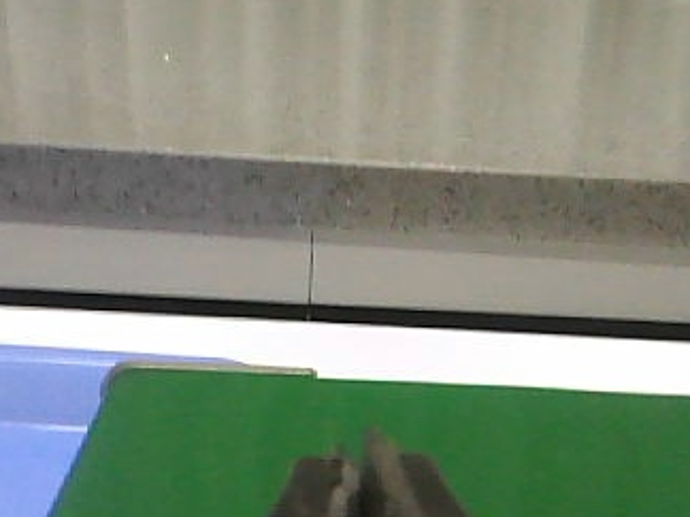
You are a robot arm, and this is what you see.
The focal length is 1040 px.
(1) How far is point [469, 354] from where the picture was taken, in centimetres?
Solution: Its depth is about 54.8 centimetres.
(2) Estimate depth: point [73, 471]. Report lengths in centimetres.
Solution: 33.3 centimetres or so.
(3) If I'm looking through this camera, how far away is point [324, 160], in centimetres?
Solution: That's 55.4 centimetres.
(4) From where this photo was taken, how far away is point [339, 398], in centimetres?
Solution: Looks like 37.7 centimetres.
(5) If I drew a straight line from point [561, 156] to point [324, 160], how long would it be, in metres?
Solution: They're about 0.132 metres apart.
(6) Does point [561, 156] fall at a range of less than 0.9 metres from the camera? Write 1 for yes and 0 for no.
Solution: 1
